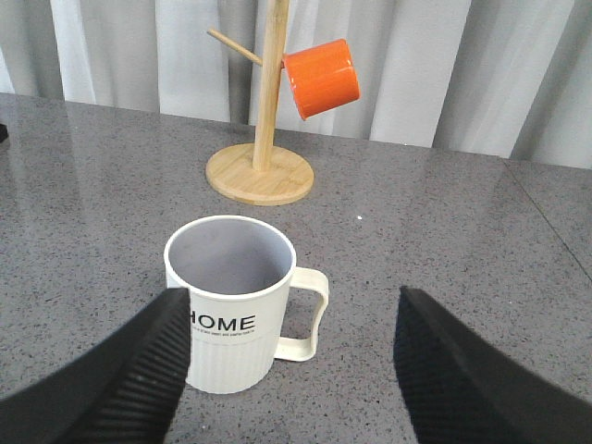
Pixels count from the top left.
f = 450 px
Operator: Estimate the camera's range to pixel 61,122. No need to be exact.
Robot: ~61 centimeters
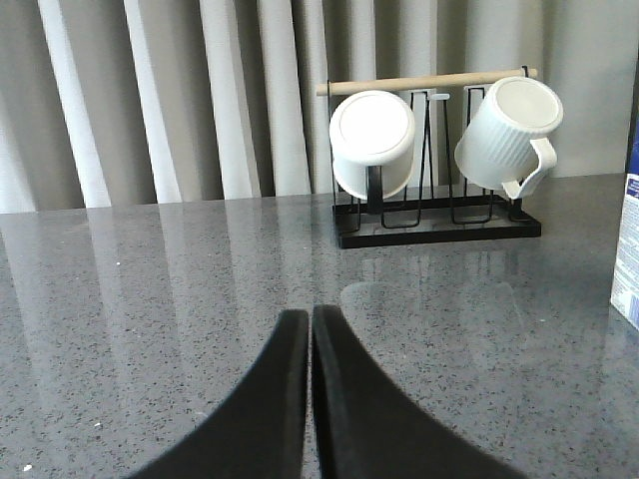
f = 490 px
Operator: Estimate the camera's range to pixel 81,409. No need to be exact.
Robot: ~31 centimeters
